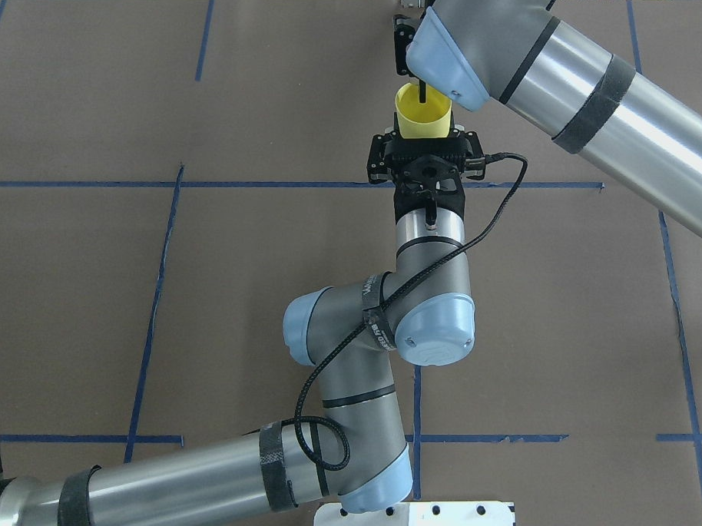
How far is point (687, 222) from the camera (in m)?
0.43
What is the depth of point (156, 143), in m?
0.93
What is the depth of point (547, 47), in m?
0.39
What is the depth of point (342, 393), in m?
0.52
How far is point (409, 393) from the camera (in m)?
0.78
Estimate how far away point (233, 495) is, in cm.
48.6
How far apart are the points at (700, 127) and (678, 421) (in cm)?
51.9
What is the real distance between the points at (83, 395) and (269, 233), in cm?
34.6
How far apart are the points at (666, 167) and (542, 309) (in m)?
0.45
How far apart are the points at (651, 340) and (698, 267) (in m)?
0.15
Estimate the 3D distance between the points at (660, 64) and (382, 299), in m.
0.77
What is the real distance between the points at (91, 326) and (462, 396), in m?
0.57
